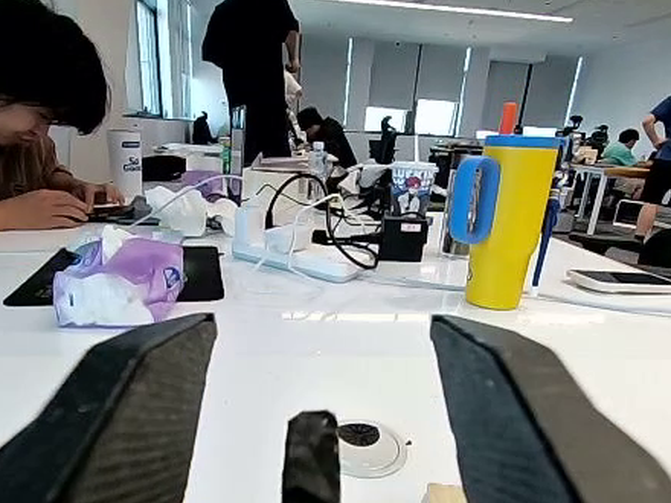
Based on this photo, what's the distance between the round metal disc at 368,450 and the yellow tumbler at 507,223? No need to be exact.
36 centimetres.
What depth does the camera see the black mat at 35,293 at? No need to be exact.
53 centimetres.
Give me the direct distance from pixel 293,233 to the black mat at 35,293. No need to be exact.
34 centimetres.
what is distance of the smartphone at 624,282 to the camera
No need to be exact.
70 centimetres.
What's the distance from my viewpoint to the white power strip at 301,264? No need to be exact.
68 centimetres.
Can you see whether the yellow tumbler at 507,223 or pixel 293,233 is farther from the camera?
Pixel 293,233.
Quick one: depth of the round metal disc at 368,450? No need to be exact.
29 centimetres.
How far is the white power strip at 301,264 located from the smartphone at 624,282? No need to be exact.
48 centimetres.
